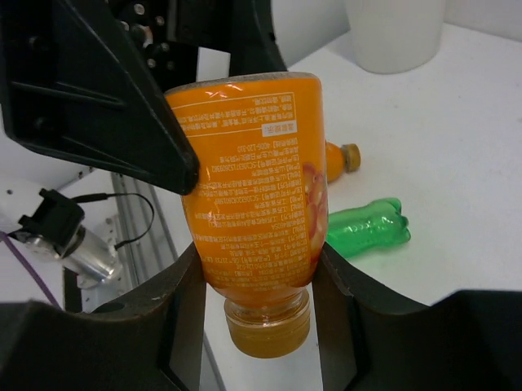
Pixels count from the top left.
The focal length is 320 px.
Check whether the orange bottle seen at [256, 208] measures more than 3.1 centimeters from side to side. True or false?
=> True.
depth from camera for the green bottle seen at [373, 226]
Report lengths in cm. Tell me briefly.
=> That's 38.7 centimeters.
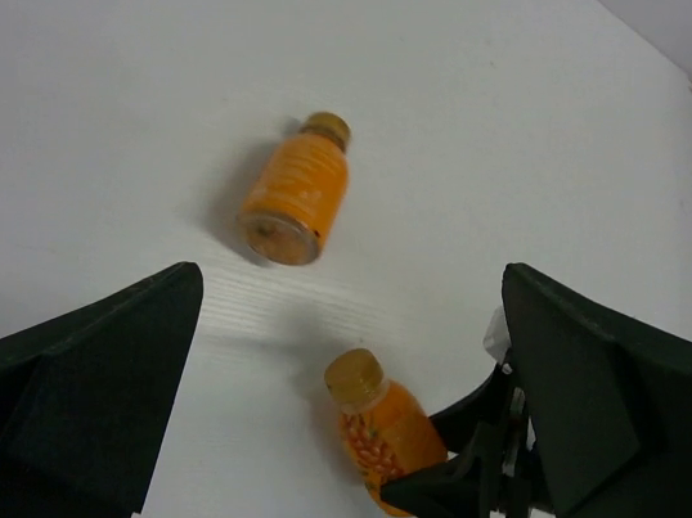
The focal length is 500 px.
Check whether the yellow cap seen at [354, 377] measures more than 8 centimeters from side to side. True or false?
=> False.
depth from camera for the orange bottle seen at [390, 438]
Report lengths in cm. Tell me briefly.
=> That's 32.5 centimeters.
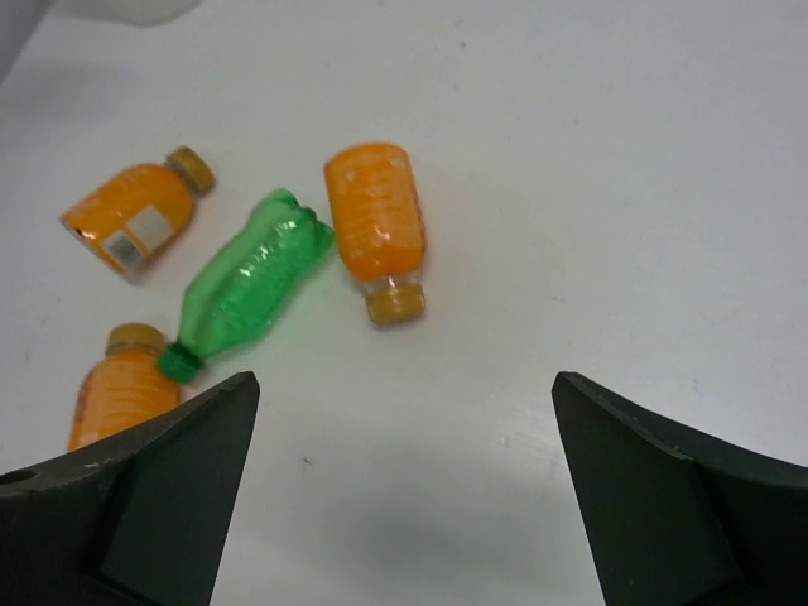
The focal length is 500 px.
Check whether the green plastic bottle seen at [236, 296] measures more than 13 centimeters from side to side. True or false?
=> False.
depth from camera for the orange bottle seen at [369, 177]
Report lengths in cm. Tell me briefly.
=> That's 33.4 centimeters.
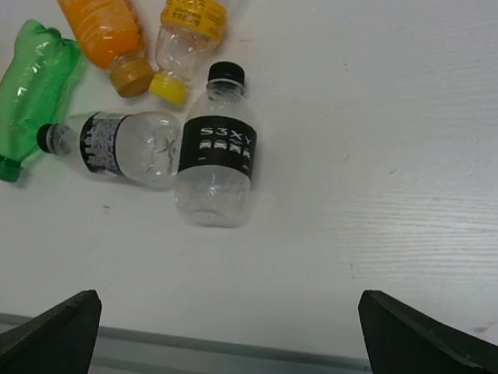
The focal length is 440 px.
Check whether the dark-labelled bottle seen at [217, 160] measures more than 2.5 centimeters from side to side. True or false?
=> True.
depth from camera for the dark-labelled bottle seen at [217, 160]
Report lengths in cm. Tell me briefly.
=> That's 33.2 centimeters.
